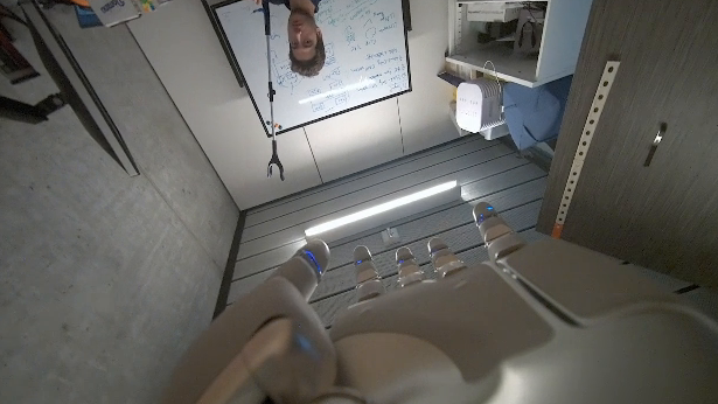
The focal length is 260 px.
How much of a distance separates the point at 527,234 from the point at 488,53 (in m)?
1.185

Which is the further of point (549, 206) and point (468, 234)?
point (468, 234)

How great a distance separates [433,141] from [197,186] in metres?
2.179

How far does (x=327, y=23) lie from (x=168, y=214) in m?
1.524

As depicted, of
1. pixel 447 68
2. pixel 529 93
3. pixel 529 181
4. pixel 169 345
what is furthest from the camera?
pixel 447 68

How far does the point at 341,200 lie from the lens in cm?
241.6

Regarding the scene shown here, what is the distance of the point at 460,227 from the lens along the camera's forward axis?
183.4cm

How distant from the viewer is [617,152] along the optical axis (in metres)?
1.088

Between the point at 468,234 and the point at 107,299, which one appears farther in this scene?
the point at 468,234

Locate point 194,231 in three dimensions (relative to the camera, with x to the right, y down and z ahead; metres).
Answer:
(-1.162, 0.198, 1.815)

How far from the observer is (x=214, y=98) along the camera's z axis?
2.120 metres

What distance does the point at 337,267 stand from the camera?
1812 mm

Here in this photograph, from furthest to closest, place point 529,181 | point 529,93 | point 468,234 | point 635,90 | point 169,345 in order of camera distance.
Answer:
1. point 529,181
2. point 468,234
3. point 529,93
4. point 169,345
5. point 635,90

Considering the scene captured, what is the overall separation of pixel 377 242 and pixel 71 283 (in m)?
1.553

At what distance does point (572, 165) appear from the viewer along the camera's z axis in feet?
4.113

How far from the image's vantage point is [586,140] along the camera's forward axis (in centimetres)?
116.5

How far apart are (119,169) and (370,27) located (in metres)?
1.697

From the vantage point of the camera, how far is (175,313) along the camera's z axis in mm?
1422

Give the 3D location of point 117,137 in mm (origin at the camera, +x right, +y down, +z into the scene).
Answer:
(-648, -157, 702)

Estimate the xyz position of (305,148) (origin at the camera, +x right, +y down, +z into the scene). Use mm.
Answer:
(-505, -451, 2460)

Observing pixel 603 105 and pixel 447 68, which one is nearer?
pixel 603 105

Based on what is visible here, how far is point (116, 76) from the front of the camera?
1.545 metres

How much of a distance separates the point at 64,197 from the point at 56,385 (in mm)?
646
